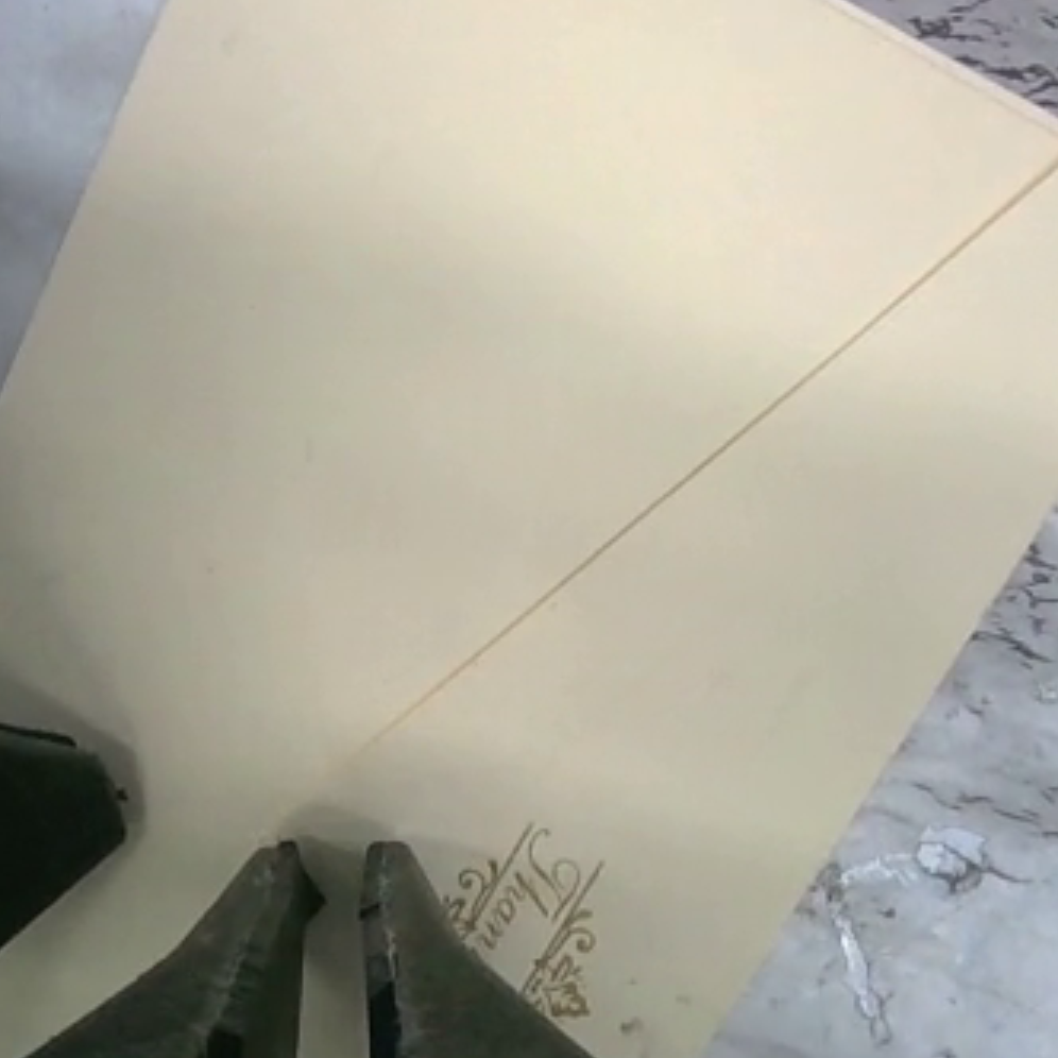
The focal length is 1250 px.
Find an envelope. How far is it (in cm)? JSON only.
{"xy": [572, 361], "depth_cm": 13.8}
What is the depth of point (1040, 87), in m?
0.127
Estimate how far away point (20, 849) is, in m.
0.136
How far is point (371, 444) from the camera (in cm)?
14.1
